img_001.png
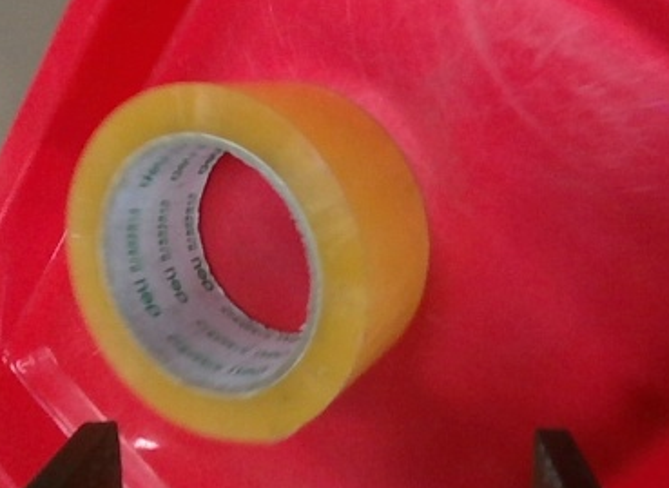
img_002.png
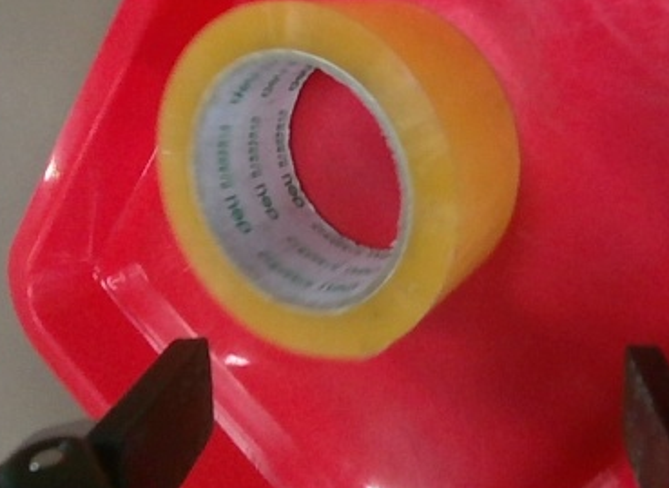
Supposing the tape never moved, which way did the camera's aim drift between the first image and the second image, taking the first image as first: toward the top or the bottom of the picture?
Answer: The bottom
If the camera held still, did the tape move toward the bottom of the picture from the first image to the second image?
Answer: No
